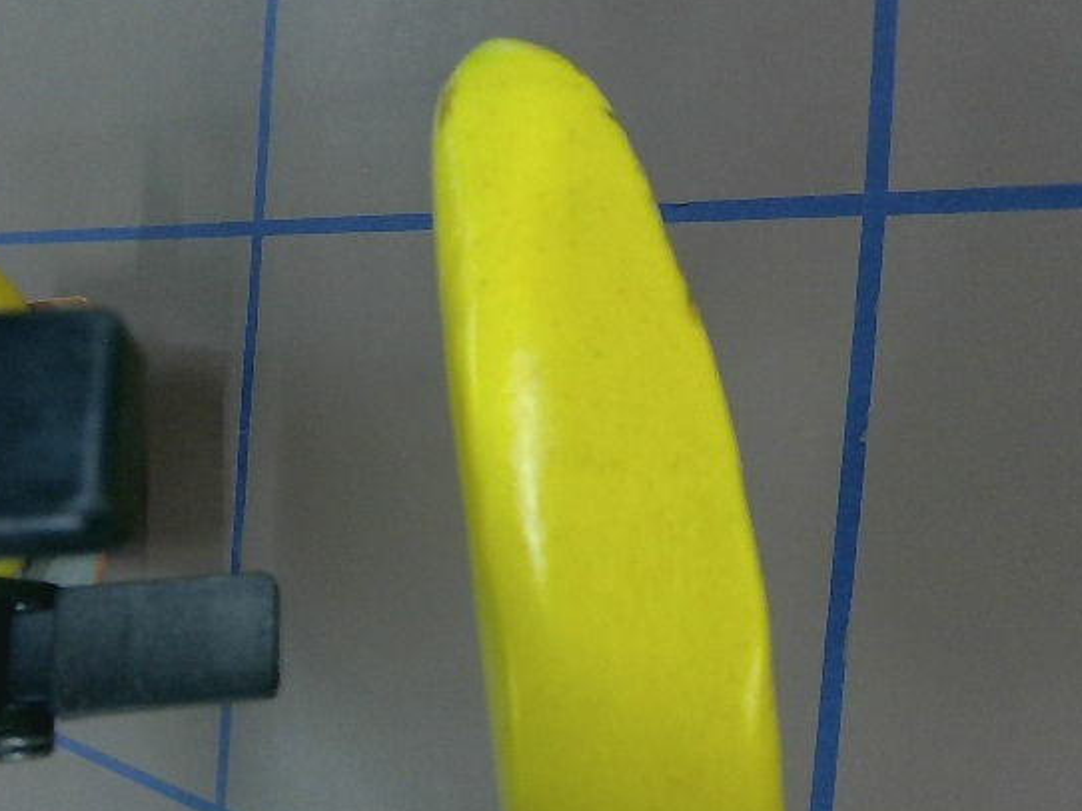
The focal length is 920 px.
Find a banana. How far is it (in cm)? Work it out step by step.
Pixel: (613, 550)
Endpoints: (463, 490), (737, 457)
Span in pixels = sqrt((737 - 463)^2 + (490 - 457)^2) = 276 px
True span: about 3.6 cm
Depth = focal length * true span / span in pixels = 920 * 3.6 / 276 = 12.0 cm
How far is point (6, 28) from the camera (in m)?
0.79
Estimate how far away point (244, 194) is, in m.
0.63
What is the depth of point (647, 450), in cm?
11.6
